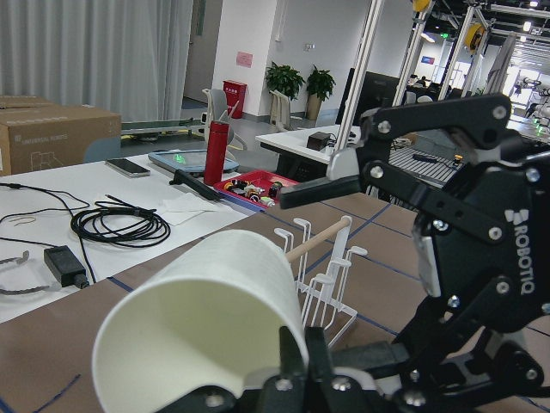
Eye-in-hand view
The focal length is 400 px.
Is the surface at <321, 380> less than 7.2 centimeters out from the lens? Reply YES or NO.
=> NO
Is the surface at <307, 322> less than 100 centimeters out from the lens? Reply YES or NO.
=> YES
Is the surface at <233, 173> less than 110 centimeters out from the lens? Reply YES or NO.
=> NO
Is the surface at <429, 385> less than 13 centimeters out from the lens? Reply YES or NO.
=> NO
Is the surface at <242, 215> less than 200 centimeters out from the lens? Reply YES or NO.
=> YES
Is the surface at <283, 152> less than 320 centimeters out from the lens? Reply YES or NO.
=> YES
